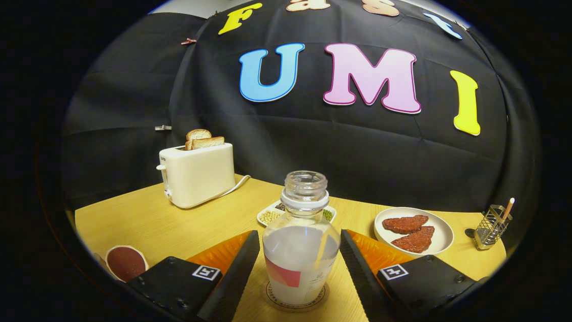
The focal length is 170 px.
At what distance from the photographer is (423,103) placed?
37.9 centimetres

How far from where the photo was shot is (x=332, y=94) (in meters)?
0.51

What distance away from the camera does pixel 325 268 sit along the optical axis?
0.337 ft

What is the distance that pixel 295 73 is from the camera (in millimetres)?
551

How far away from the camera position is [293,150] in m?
0.61

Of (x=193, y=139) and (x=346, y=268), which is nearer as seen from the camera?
(x=346, y=268)

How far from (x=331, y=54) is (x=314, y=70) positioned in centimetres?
10.6

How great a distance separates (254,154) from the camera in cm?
69.0

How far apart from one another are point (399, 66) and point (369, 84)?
15.8cm

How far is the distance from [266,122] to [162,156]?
41.4 cm

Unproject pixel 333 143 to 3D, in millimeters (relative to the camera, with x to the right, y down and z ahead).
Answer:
(160, -67, 543)

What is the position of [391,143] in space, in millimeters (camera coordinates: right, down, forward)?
(338, -68, 457)

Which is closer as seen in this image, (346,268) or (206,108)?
(346,268)

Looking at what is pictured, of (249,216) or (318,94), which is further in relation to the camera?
(318,94)

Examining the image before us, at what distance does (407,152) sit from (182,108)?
1.17m

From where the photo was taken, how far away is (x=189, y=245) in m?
0.23

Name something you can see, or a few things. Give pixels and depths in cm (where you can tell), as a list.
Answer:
- wooden desk (177, 229): 27.9 cm
- white plate (443, 232)
- round coaster (296, 308)
- juice bottle (301, 245): 10.3 cm
- cream toaster (197, 174): 38.1 cm
- wire holder (492, 227)

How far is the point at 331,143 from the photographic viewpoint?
1.792 ft
